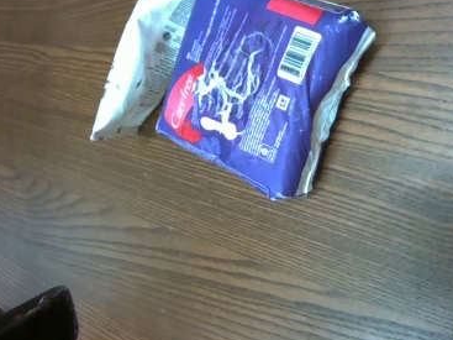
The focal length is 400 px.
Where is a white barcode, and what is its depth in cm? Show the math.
Pixel: (304, 41)
Edge pixels: (287, 80), (309, 30)
Span in pixels = √((309 − 287)² + (80 − 30)²) = 55 px
Actual span ≈ 3.3 cm
Depth = focal length × actual span / span in pixels = 400 × 3.3 / 55 = 24.0 cm
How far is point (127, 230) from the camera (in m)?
0.413
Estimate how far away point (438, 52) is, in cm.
26.1
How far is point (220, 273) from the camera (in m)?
0.355
